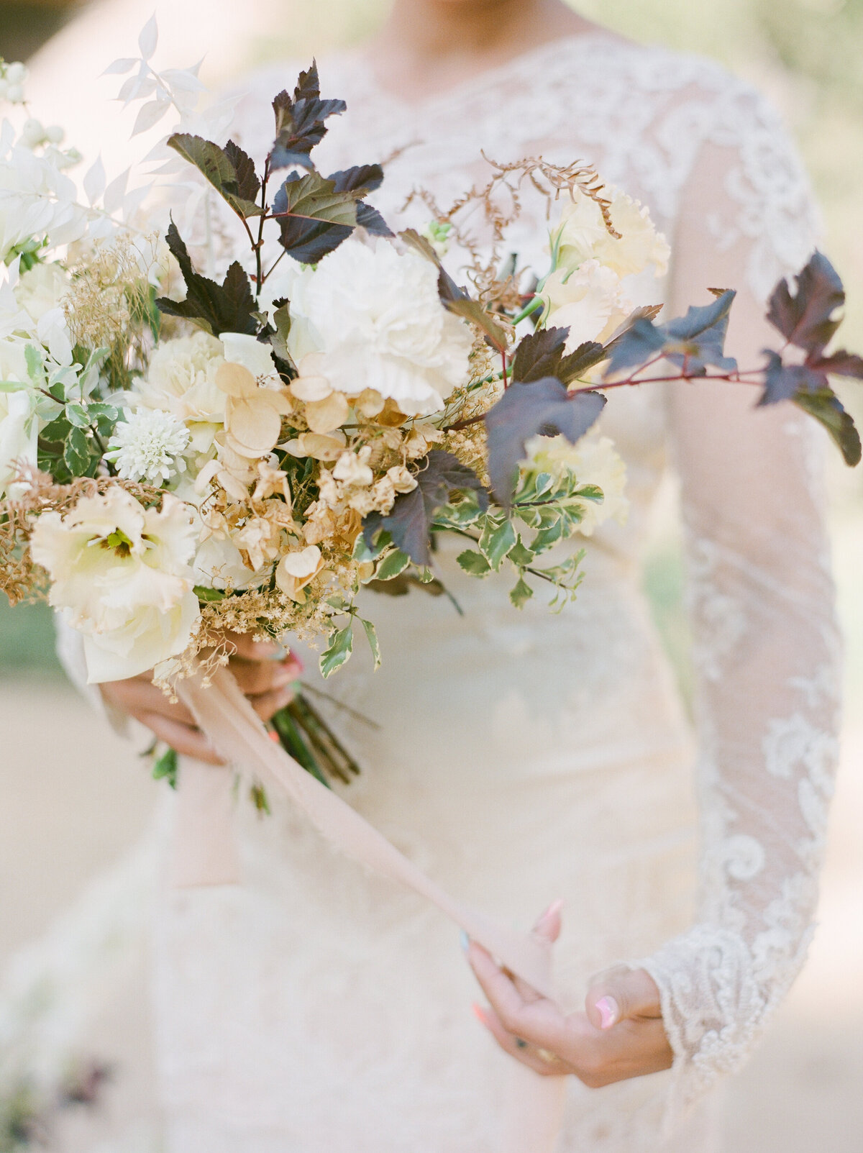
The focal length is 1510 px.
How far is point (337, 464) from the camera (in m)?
0.627
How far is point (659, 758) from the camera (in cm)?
104.4
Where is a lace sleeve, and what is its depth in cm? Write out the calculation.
Location: (749, 615)
Endpoints: (728, 1071), (749, 96)
Apparent size = √((749 − 728)² + (1071 − 96)²) = 975 px
True size ≈ 58.5 cm
Distance = focal length × true size / apparent size = 1510 × 58.5 / 975 = 90.6 cm
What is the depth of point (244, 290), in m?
0.648
